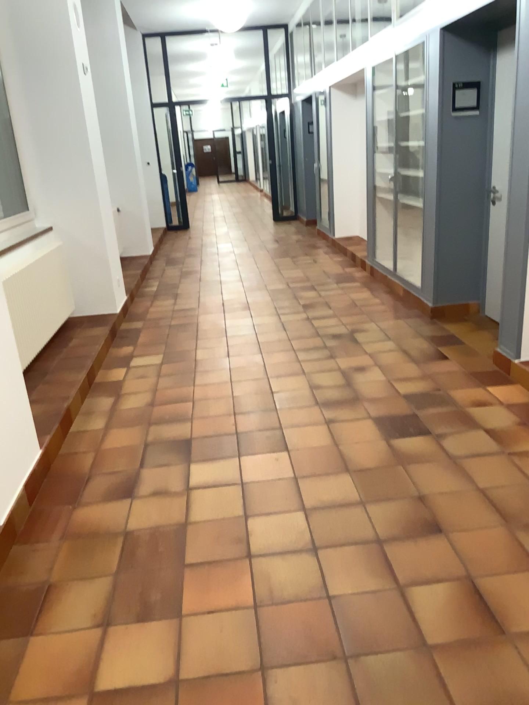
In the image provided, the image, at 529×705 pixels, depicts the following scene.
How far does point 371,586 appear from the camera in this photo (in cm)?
201

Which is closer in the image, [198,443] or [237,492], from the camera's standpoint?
[237,492]

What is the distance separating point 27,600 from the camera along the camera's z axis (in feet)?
6.82

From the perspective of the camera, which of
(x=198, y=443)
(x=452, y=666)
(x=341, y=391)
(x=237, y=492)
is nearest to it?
(x=452, y=666)

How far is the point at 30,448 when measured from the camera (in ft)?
8.82

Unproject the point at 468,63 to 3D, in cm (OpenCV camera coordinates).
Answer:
(151, -207, 433)

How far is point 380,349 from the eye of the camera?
4250 mm

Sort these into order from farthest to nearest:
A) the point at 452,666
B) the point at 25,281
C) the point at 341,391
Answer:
1. the point at 25,281
2. the point at 341,391
3. the point at 452,666

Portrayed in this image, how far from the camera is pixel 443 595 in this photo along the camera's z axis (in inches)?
76.8

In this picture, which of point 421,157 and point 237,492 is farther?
point 421,157

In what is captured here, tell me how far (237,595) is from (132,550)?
19.6 inches

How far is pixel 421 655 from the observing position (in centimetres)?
173

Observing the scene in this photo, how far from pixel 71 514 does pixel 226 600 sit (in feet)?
2.95

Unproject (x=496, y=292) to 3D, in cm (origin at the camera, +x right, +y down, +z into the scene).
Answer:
(178, -41, 451)

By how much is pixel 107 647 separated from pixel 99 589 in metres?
0.28

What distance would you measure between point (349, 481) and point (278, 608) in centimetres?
81

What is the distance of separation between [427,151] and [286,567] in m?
3.63

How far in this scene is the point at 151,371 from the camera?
13.7 ft

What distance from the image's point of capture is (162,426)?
3330mm

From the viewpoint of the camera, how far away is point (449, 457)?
2.77m

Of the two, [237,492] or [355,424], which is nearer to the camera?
[237,492]

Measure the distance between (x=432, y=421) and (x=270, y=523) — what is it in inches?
46.8

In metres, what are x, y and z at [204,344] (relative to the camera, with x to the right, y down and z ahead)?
(-0.47, 0.00, 4.66)
